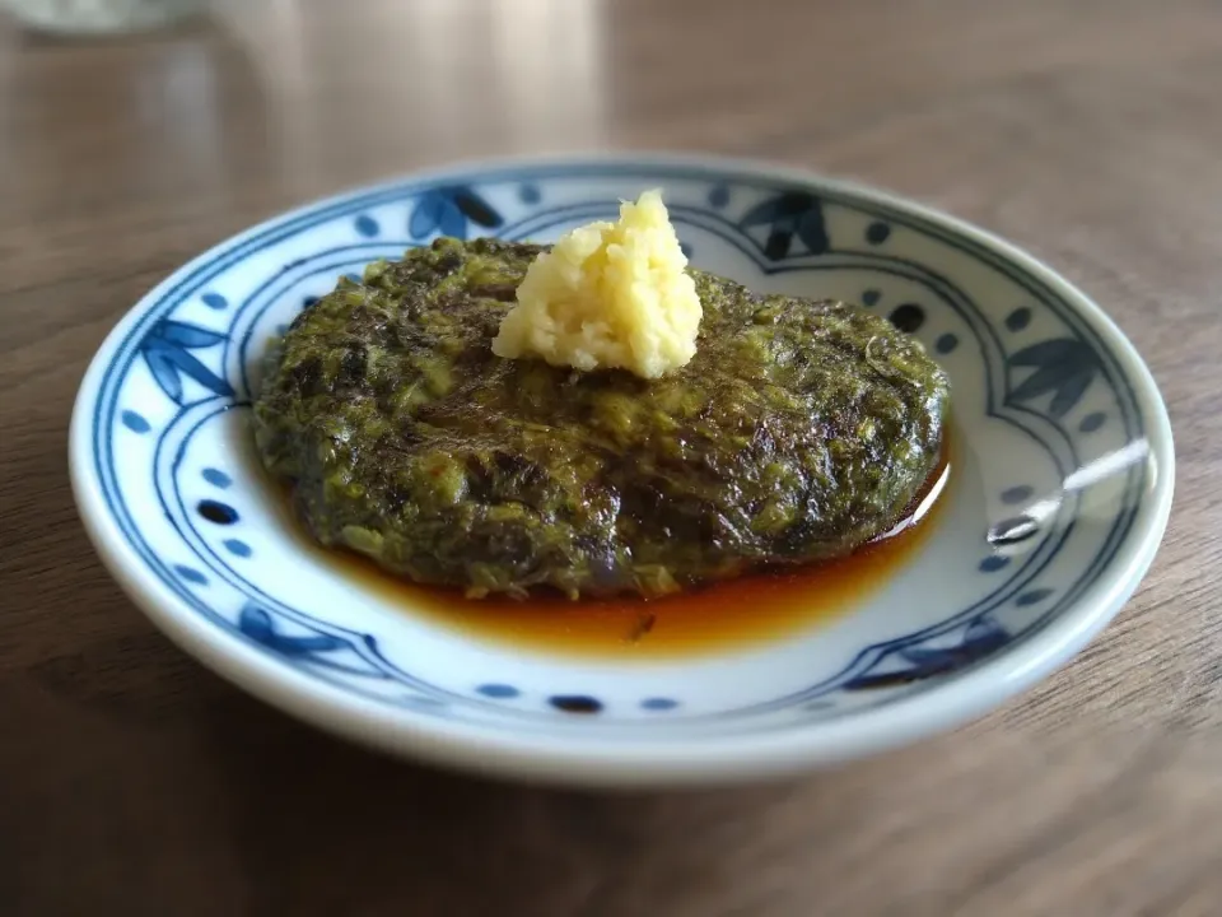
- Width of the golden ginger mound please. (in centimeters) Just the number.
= 2.9
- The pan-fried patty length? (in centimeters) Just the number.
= 9.4
